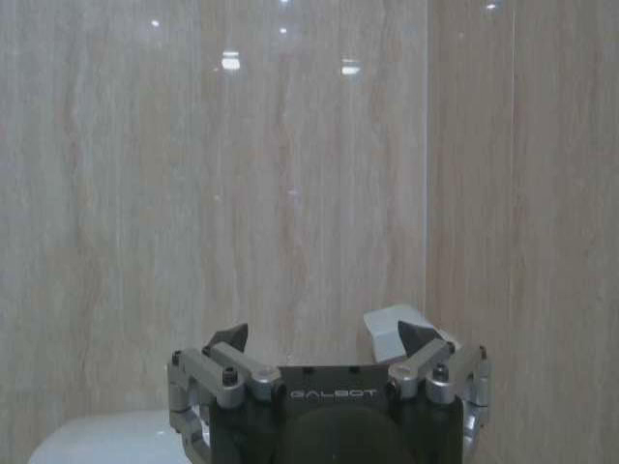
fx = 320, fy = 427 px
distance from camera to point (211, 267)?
Estimated at 62.0 cm.
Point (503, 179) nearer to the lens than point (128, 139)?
Yes
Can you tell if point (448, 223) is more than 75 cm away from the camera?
No
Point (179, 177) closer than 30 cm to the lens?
No
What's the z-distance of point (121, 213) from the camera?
Somewhere near 60.5 cm.
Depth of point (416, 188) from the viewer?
65.3 cm, roughly.
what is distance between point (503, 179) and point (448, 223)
Somewhere around 14.6 cm.
